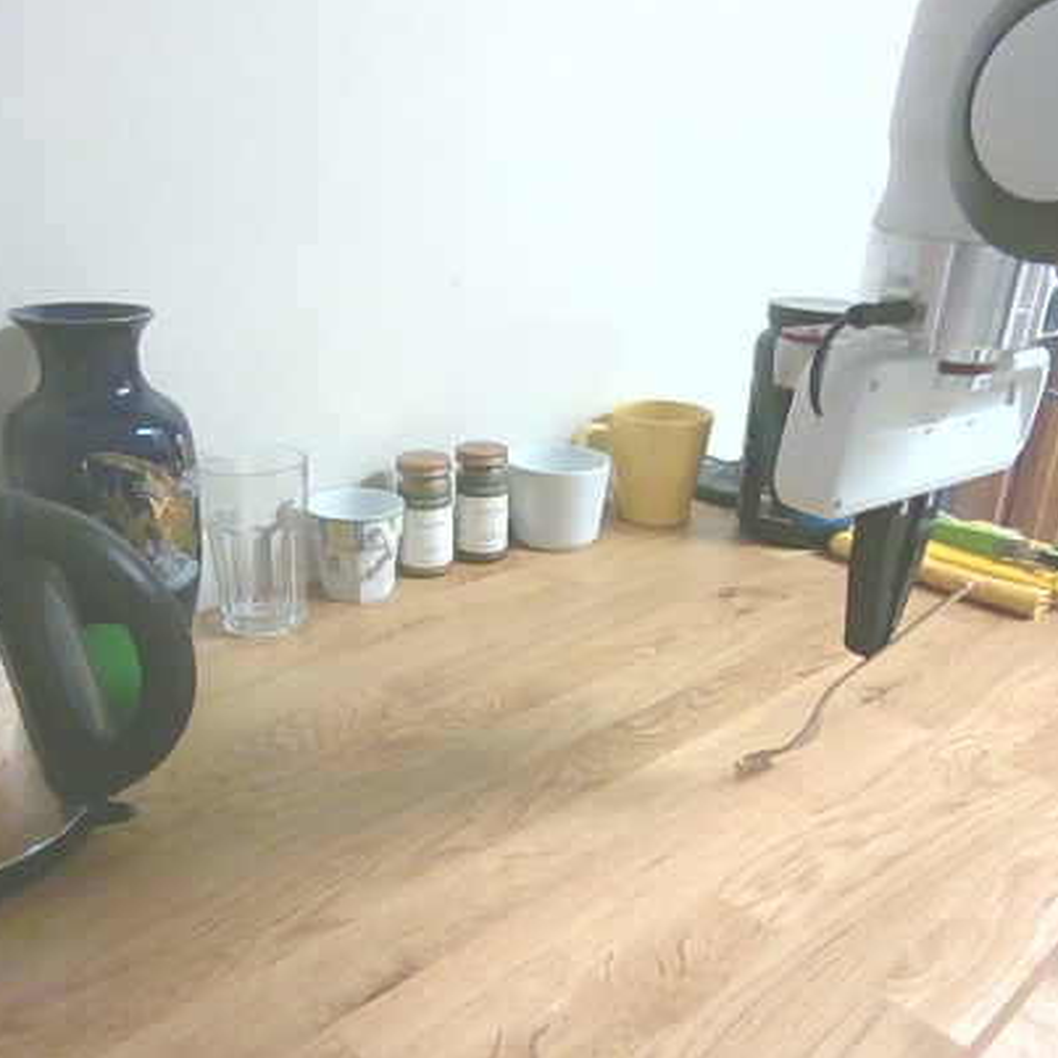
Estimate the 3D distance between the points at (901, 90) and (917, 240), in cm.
7.0
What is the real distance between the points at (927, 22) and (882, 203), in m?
0.076
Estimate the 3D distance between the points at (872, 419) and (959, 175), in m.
0.119
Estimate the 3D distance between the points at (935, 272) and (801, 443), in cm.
9.9
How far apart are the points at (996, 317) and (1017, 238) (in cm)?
10.7
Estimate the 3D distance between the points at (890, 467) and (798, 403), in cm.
6.1
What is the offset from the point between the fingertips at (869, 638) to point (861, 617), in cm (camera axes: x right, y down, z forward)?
-0.8, -1.2, -1.2
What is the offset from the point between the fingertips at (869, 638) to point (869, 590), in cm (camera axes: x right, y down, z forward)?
-0.7, -2.7, -2.4
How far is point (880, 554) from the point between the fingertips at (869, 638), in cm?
6.1
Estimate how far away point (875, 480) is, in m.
0.496
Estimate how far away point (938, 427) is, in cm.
51.9
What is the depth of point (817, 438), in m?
0.473
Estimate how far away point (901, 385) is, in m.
0.481
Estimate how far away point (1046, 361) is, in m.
0.559
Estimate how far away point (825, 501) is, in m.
0.480
